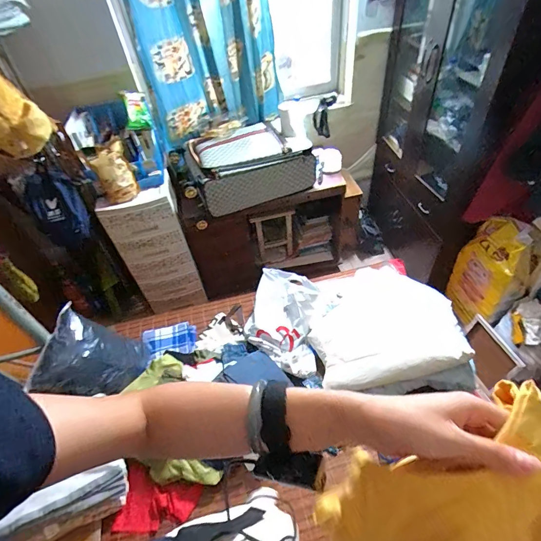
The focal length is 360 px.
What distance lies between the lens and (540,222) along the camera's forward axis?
52.80 inches

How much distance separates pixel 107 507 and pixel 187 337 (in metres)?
0.665

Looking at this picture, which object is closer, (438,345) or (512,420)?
(512,420)

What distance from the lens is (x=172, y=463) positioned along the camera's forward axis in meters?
1.207

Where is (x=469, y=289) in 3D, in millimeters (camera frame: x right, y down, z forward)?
(956, 93, 1719)

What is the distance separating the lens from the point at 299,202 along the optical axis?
182.0 cm

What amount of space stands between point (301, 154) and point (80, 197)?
39.75 inches

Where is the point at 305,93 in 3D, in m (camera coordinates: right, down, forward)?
(0.162, -0.808, 1.635)

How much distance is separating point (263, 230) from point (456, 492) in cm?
167.1

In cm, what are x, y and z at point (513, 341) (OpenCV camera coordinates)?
(102.3, 29.8, 150.2)

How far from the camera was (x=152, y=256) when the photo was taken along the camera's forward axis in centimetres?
185.6

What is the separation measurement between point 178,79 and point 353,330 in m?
1.275

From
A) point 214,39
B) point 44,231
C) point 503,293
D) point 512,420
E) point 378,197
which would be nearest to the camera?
point 512,420

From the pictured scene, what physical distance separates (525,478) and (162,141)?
5.358 feet

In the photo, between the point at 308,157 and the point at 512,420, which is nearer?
the point at 512,420

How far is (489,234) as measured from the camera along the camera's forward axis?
1518mm

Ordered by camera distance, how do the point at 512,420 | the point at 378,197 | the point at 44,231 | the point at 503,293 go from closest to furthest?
1. the point at 512,420
2. the point at 503,293
3. the point at 44,231
4. the point at 378,197

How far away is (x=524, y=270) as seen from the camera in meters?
1.454

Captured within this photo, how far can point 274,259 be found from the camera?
2094 mm

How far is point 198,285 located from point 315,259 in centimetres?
71.2

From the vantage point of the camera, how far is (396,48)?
1526 mm

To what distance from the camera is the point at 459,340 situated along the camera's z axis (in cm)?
136.2
